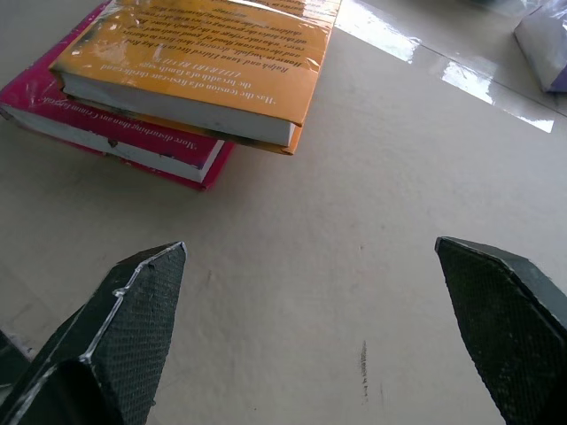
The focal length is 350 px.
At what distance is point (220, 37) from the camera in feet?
0.592

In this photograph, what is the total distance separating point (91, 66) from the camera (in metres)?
0.169

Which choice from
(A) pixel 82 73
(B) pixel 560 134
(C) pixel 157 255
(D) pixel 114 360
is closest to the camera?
(D) pixel 114 360

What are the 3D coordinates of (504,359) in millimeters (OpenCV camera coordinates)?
(46, 30, 71)

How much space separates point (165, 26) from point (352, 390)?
20.3 cm

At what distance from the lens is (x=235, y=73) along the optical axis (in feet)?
0.547

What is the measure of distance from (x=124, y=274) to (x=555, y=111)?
35.0 centimetres

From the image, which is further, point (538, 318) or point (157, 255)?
point (157, 255)

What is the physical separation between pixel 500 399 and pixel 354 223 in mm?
133

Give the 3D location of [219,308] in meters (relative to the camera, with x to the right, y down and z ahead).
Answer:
(-0.028, 0.046, 0.166)

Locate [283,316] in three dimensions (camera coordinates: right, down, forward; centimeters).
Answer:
(0.2, 5.0, 16.8)

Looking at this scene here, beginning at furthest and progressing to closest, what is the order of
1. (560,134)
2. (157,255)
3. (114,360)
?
1. (560,134)
2. (157,255)
3. (114,360)

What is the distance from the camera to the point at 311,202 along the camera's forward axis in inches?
8.05

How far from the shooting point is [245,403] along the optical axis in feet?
0.483

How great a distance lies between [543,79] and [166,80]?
1.025 feet

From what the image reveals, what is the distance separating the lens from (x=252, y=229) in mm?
190

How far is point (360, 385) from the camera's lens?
6.04 inches

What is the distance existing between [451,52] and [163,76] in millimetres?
262

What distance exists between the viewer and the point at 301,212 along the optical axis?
20.0 cm

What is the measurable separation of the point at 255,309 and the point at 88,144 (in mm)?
133

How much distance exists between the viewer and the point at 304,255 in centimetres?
18.5

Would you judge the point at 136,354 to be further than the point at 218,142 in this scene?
No

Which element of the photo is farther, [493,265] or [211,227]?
[211,227]
